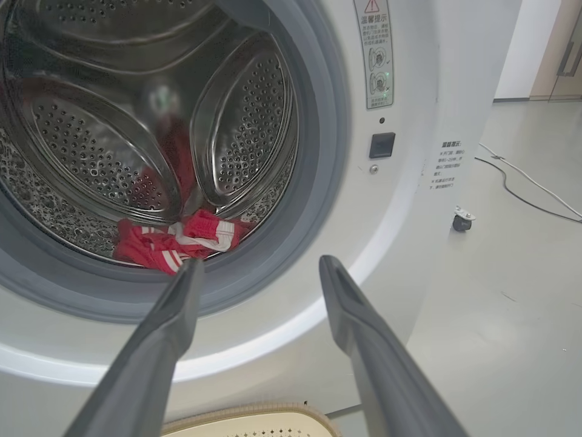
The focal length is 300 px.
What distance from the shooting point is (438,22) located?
0.736 ft

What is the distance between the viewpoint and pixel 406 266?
13.26 inches

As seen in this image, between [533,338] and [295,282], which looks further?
[533,338]

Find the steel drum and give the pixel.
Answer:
(97, 152)

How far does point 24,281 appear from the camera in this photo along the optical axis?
0.22 meters

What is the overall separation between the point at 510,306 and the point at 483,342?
0.15 meters

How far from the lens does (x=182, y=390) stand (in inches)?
13.59

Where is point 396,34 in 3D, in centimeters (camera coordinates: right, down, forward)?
(7.5, -13.3, 22.4)

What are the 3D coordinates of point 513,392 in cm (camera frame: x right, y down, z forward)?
(44.2, 34.5, 59.9)

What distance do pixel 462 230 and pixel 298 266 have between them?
2.906 feet

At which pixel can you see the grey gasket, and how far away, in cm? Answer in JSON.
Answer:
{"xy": [329, 152], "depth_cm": 26.4}

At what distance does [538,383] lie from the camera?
613 millimetres

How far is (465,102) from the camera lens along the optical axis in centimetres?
25.5

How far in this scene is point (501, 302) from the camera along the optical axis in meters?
0.78

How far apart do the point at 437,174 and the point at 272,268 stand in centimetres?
18.0

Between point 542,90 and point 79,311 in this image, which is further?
point 542,90

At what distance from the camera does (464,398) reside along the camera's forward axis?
59.6 centimetres

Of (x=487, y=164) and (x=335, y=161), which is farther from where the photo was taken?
(x=487, y=164)

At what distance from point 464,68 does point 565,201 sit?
1.33m
